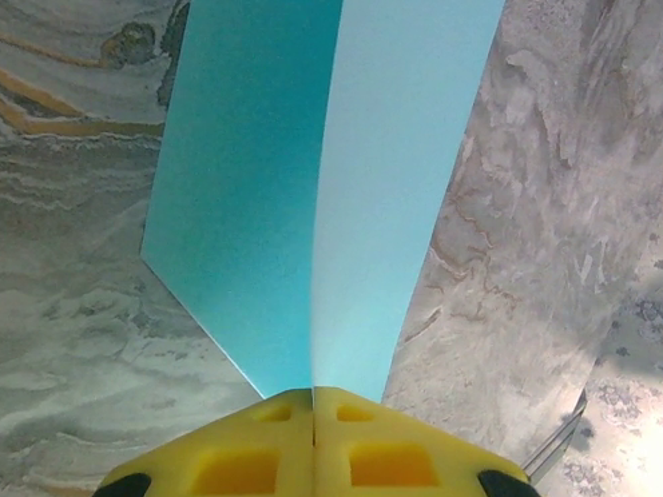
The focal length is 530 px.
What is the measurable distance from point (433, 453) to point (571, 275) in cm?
33.3

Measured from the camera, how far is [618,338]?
2.162 ft

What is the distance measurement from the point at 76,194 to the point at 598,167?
0.31 m

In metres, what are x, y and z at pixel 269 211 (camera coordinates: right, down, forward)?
(-0.011, -0.007, 0.091)

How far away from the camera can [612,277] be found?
486 millimetres

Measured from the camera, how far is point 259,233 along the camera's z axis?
93mm

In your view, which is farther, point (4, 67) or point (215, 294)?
point (215, 294)

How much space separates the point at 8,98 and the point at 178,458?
5.5 centimetres

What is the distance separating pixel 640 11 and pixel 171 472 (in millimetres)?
310

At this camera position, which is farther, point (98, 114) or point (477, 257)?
point (477, 257)

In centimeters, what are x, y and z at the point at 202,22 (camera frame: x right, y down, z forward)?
(-2.2, -3.8, 8.5)

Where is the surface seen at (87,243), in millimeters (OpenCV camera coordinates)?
(-42, -1, 89)

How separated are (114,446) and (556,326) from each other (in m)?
0.35

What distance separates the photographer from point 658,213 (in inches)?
21.71

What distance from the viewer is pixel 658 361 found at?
0.63 metres

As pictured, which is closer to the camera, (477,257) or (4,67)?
(4,67)

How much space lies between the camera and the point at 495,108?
187 mm

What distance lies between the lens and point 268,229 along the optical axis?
93 mm

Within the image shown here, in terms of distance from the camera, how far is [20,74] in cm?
7.1

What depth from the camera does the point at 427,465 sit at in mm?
69

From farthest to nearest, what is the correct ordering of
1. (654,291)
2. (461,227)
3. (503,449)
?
(654,291)
(503,449)
(461,227)

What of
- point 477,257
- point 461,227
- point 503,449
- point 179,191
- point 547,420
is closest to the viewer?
point 179,191

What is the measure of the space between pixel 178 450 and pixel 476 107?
0.15m
